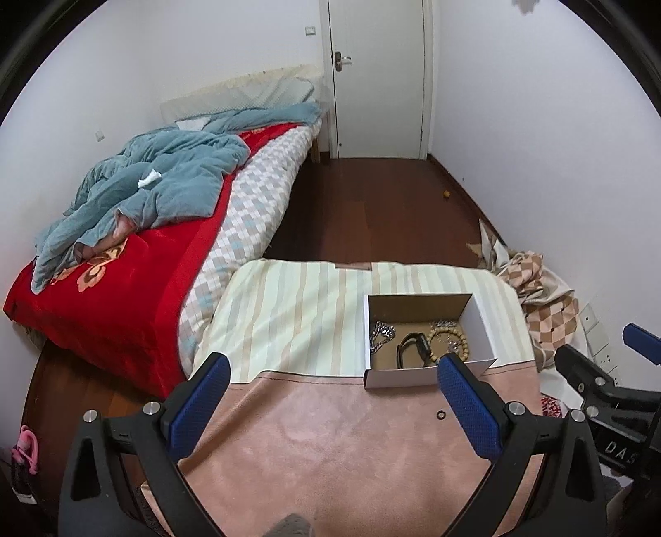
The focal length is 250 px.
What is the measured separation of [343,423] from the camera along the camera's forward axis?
1.005ft

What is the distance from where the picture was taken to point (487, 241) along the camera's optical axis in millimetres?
878

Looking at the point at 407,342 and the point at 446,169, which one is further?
the point at 446,169

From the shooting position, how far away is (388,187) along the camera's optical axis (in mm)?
1740

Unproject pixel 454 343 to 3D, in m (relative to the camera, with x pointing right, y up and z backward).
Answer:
(0.203, -0.104, -0.377)

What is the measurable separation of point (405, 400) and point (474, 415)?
28.5 cm

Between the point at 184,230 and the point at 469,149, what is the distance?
1724 mm

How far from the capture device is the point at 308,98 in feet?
5.53

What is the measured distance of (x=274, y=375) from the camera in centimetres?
33.7

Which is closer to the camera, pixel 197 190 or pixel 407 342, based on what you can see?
pixel 407 342

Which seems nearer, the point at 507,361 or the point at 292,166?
the point at 507,361

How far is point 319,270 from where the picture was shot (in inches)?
20.10

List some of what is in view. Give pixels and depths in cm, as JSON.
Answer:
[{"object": "bed", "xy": [136, 264], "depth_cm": 47.4}]

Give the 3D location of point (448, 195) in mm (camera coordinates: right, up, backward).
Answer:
(843, 615, -1621)

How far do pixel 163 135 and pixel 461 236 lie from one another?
163.8 cm

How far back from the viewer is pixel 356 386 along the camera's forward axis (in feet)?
1.13

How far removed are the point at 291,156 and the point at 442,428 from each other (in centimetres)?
115.5

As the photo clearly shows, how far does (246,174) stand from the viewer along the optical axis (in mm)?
815
